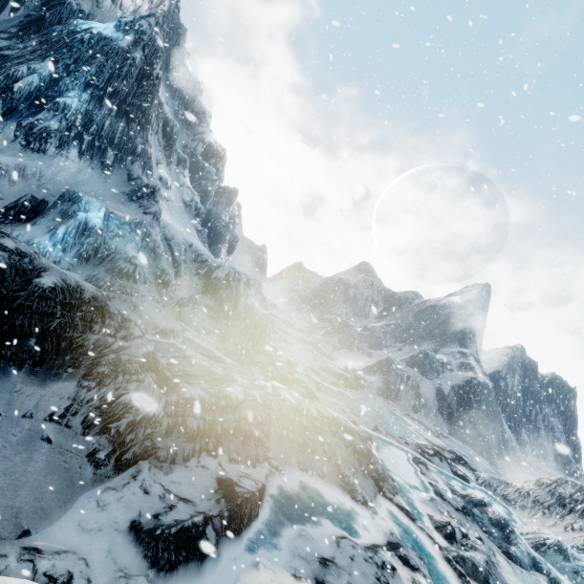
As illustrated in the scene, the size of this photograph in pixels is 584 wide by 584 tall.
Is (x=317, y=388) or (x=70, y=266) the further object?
(x=317, y=388)

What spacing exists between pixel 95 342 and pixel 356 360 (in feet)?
167

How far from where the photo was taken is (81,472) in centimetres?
597

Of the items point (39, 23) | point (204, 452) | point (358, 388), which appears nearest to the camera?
point (204, 452)

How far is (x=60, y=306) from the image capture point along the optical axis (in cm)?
788

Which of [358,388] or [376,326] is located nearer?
[358,388]

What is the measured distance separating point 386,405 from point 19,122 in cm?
4422

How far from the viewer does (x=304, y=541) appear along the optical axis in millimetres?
7936

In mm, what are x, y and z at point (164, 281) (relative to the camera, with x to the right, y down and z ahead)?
(-7892, -643, 18987)

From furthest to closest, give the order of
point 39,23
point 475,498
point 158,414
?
point 39,23
point 475,498
point 158,414

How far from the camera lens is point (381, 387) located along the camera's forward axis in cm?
4570

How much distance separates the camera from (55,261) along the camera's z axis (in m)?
14.2

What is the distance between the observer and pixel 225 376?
12.6m

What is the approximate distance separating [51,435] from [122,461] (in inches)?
61.2

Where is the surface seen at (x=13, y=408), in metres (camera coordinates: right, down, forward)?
(-5.40, 2.27, 5.91)

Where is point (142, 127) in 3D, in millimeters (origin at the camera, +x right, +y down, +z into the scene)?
(-12355, -13625, 25397)

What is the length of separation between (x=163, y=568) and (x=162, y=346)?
11.6m

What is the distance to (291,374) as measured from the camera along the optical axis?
21.8 m

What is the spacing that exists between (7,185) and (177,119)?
27.3 metres

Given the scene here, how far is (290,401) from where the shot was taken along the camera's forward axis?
530 inches

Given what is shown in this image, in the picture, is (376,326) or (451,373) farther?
(376,326)

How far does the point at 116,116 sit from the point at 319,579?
29.1 meters

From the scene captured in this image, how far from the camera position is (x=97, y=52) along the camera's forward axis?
21.8 m
